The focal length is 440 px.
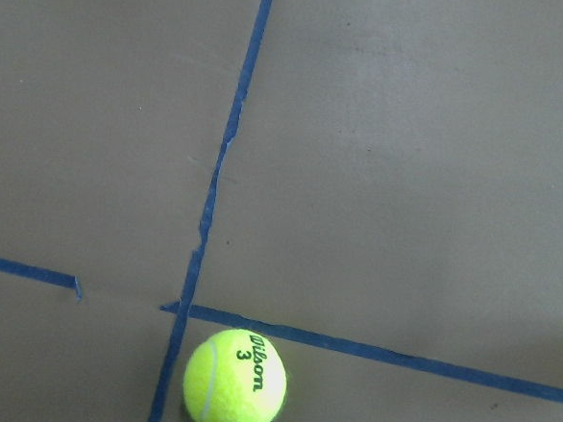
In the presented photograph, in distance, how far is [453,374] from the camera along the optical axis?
0.336m

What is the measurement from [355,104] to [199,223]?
165 millimetres

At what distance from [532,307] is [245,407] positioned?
0.757 feet

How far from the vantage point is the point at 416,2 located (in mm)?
389

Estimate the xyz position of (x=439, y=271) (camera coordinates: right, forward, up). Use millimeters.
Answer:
(125, 349, -48)

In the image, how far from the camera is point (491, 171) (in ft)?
1.183

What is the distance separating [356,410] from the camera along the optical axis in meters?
0.334

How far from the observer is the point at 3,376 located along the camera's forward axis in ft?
1.151

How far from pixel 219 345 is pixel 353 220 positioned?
143 millimetres

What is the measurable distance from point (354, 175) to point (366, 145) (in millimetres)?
28

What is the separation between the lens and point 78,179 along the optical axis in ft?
1.233

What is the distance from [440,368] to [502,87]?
0.237 meters

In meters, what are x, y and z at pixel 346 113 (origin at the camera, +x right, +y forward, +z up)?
(0.055, 0.375, 0.082)

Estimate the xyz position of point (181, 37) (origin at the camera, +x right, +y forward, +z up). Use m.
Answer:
(-0.089, 0.394, 0.154)

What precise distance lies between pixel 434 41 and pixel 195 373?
1.078ft

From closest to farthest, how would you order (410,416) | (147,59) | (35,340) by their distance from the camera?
1. (410,416)
2. (35,340)
3. (147,59)

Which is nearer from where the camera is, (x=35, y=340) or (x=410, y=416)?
(x=410, y=416)

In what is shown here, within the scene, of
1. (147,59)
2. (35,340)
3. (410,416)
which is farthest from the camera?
(147,59)

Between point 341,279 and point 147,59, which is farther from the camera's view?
point 147,59

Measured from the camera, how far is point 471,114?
37.0 cm

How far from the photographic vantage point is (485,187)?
0.358 metres

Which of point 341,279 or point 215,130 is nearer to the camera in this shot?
point 341,279

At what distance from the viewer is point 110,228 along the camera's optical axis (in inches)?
14.46
